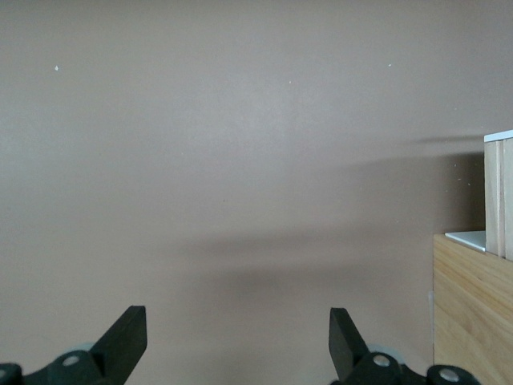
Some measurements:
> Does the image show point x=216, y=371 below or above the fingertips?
Point x=216, y=371 appears below the fingertips in the image.
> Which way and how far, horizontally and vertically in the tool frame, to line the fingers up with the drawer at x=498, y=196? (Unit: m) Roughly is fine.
The alignment correction needed for the drawer at x=498, y=196 in the gripper's frame is 0.33 m to the right and 0.04 m up.
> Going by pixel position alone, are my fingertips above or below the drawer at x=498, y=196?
The fingertips appear below the drawer at x=498, y=196 in the 2D image.
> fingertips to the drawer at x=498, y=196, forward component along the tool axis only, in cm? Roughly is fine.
25 cm more.
